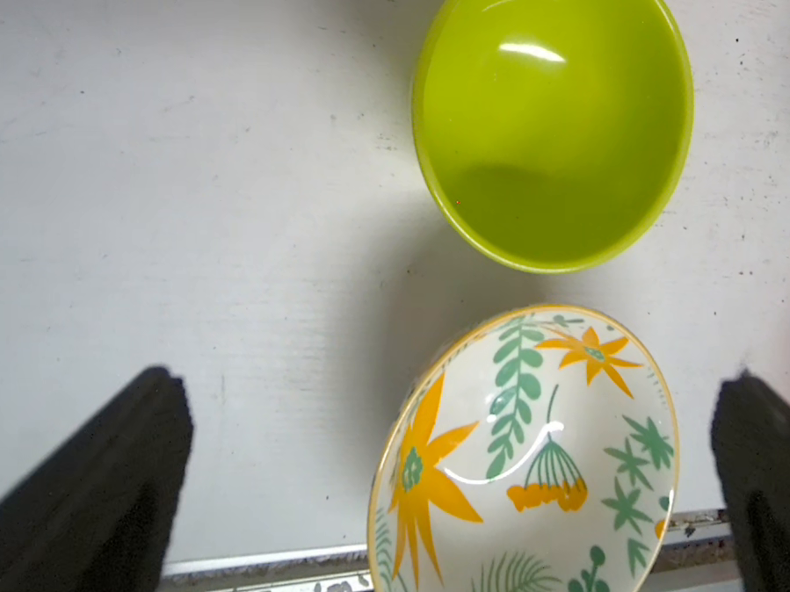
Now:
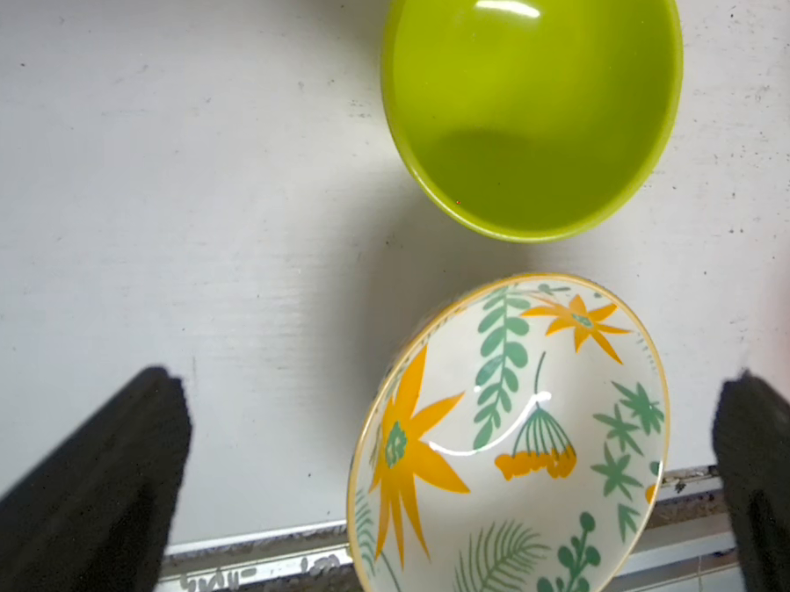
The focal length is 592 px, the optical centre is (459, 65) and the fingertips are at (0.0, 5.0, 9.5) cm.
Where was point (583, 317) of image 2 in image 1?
[595, 350]
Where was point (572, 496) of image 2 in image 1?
[583, 530]
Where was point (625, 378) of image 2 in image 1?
[635, 412]
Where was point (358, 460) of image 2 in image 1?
[379, 482]
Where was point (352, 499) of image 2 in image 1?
[373, 518]
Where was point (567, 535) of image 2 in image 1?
[577, 568]
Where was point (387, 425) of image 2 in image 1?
[404, 450]
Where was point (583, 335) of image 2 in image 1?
[596, 368]
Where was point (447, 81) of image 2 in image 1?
[471, 117]
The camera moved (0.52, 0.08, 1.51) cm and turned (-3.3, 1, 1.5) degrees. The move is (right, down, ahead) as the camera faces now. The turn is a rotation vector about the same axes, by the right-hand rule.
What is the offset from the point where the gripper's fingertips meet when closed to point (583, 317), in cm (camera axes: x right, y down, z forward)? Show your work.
Match in image 1: (595, 350)
Lens distortion: small, but non-square pixels can throw off triangulation
Estimated depth ≈ 23.0 cm
Right of the camera ≈ 4.8 cm
Down from the camera ≈ 9.2 cm
From the fingertips = (right, down, depth) − fingertips = (4.8, 9.2, 23.0) − (0.0, 5.0, 9.5) = (4.8, 4.2, 13.5) cm
Between the fingers? no
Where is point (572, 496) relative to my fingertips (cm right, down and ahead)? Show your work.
Match in image 1: (583, 530)
Lens distortion: small
Without the rotation = (583, 530) rotated by (3.3, -1, -1.5) degrees = (578, 473)
Disparity in y = 473 − 496 = -23 px
Pixels from centre = 473 − 65 = 408 px
Depth = (focal length × move down − pixels from centre × move ahead) ÷ disparity = (592 × 0.08 − 408 × 1.51) ÷ (-23) = (47.36 − 616.08) ÷ (-23) = -568.72 ÷ (-23) = 24.7 cm
Right of the camera ≈ 4.7 cm
Down from the camera ≈ 16.9 cm
From the fingertips = (right, down, depth) − fingertips = (4.7, 16.9, 24.7) − (0.0, 5.0, 9.5) = (4.7, 11.9, 15.2) cm
Between the fingers? no
